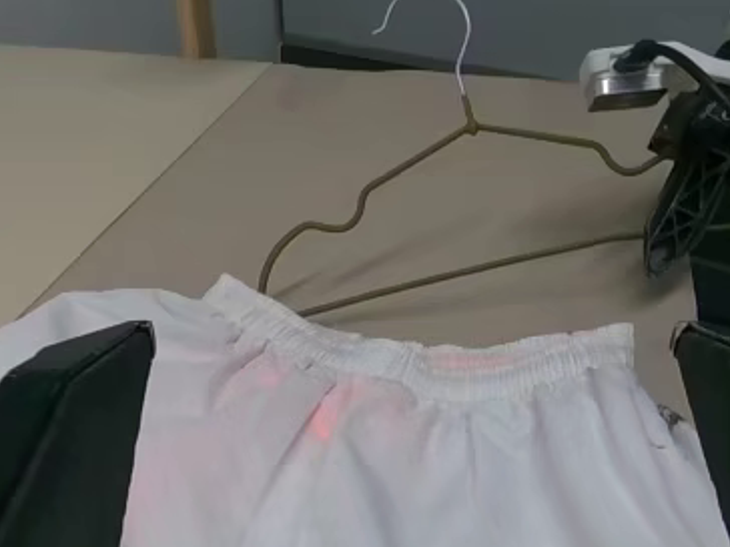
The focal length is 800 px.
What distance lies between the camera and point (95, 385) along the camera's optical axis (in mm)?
82

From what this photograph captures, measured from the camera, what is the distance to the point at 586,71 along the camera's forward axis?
0.453 meters

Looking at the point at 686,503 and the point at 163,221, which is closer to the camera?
the point at 686,503

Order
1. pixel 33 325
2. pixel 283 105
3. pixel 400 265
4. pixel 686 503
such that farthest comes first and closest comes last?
pixel 283 105 → pixel 400 265 → pixel 33 325 → pixel 686 503

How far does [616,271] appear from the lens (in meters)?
0.488

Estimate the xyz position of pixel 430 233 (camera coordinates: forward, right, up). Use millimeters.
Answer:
(525, 42, 26)

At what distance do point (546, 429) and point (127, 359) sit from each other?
28.1 cm

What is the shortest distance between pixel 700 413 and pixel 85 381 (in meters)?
0.075

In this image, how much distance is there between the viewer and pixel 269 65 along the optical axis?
816mm

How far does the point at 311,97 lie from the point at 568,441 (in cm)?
48.7

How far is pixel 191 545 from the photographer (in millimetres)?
300

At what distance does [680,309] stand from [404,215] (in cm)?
18.8

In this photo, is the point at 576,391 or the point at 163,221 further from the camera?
the point at 163,221

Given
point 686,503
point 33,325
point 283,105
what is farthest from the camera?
point 283,105

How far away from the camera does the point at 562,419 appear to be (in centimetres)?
34.7

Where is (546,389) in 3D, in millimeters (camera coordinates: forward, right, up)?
(362, 83, -53)

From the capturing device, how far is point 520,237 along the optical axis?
52.3cm

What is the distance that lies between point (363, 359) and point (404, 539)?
0.348 feet

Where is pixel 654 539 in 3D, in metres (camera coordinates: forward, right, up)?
(0.292, 0.107, -0.099)

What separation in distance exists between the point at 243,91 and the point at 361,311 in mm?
376

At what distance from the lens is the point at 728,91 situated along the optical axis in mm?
424

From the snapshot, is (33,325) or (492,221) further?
(492,221)

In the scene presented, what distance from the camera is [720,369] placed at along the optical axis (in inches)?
3.78
